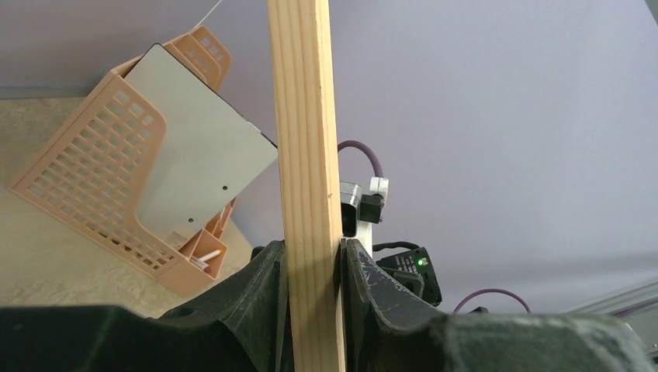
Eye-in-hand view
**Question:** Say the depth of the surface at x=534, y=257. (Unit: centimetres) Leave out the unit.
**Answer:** 77.6

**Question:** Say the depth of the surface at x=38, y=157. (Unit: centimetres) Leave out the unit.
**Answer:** 45.3

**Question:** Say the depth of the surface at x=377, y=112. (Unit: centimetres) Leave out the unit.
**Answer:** 74.0

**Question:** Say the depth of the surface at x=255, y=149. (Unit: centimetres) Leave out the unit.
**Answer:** 54.8

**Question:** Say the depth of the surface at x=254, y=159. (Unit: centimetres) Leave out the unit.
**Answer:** 55.6

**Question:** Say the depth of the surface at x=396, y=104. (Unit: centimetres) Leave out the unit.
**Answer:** 72.6

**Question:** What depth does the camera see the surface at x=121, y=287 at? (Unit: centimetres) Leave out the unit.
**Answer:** 54.0

